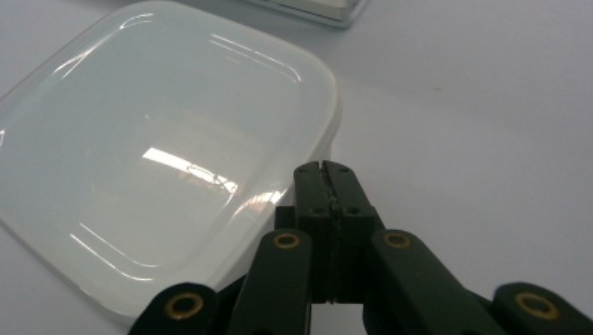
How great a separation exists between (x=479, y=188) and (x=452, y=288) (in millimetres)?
126

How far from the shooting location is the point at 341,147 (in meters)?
0.181

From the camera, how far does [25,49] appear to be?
244 mm

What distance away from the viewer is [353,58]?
21.2 centimetres

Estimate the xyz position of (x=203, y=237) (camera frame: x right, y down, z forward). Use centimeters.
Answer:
(-4.7, 3.6, 16.2)

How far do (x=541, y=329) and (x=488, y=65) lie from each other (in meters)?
0.193

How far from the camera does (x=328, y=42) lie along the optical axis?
220 mm

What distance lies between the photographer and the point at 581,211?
0.505 ft

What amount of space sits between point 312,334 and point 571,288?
0.373 feet

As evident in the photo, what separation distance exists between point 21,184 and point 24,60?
0.116 meters

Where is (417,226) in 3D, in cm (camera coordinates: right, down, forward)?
(5.9, 2.9, 15.7)

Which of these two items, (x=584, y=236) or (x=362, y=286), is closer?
(x=362, y=286)

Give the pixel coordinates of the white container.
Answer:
(157, 151)

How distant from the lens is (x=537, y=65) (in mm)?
197

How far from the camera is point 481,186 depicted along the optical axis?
16.4 centimetres

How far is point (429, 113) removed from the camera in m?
0.187

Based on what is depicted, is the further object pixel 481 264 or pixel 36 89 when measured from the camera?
pixel 36 89

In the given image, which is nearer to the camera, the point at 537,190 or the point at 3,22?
the point at 537,190
